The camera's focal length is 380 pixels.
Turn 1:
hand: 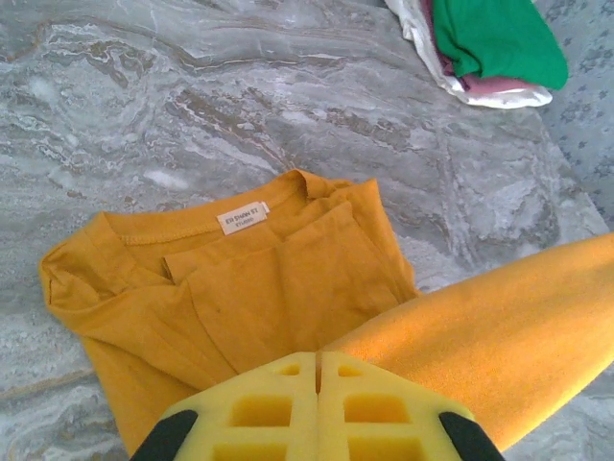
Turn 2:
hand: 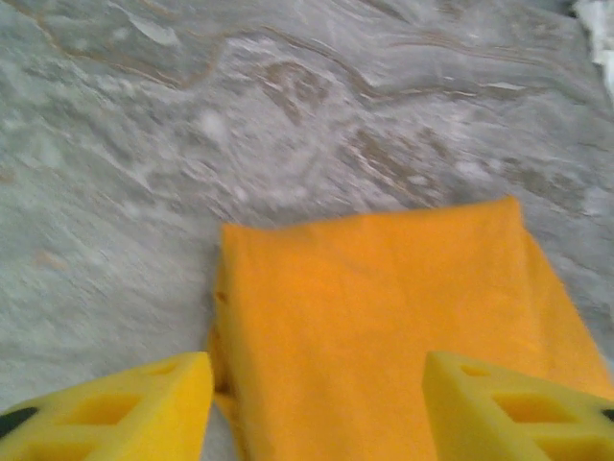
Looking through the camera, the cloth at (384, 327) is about 217 millimeters away.
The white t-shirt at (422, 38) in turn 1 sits 546 millimeters from the camera.
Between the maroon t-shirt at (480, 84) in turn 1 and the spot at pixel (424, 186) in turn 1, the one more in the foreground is the spot at pixel (424, 186) in turn 1.
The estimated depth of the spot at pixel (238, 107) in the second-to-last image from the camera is 358 millimeters.
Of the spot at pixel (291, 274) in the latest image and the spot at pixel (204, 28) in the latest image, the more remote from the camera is the spot at pixel (204, 28) in the latest image.
